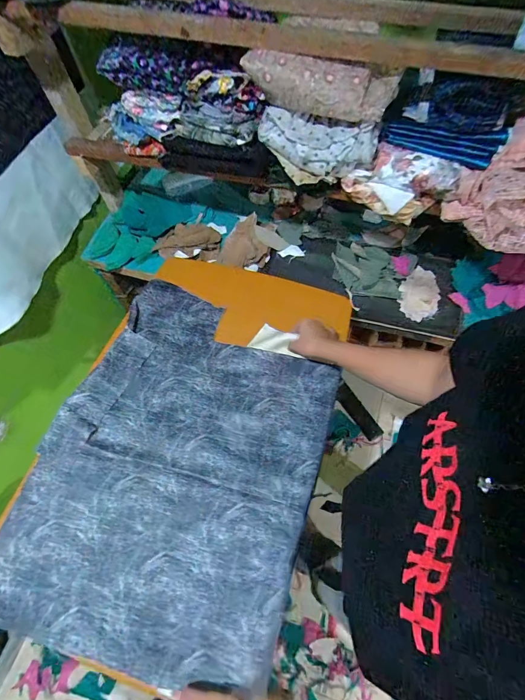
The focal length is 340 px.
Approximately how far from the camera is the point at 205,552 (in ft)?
1.730

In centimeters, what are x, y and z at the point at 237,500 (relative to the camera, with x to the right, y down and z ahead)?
(-4.1, 25.1, 56.1)

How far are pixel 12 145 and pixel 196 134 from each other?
419mm

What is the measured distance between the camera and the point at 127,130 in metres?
0.742

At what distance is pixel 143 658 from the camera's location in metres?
0.464

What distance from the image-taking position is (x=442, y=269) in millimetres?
903

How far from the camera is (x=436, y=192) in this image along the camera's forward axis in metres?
0.631

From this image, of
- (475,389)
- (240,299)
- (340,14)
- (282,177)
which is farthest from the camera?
(240,299)

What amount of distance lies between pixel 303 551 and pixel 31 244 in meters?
1.206

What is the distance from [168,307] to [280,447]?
0.400 m

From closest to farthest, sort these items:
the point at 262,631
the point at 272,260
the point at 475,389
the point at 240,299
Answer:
the point at 475,389, the point at 262,631, the point at 240,299, the point at 272,260

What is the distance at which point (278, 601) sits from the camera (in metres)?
0.487

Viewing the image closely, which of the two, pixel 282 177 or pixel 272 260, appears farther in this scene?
pixel 272 260

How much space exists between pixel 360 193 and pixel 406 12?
25.3cm

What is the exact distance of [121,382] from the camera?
0.682m

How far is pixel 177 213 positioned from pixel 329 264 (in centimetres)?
47.8

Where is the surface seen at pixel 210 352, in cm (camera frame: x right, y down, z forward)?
(-10.9, 0.7, 71.7)

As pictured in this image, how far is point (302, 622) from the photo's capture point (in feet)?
3.437

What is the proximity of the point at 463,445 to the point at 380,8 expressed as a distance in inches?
25.81

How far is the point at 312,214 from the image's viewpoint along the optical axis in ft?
3.434

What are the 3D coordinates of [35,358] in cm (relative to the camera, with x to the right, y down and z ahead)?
(-68.6, 2.6, 104.0)

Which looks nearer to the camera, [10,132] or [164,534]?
[164,534]

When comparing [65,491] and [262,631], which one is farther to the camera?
[65,491]
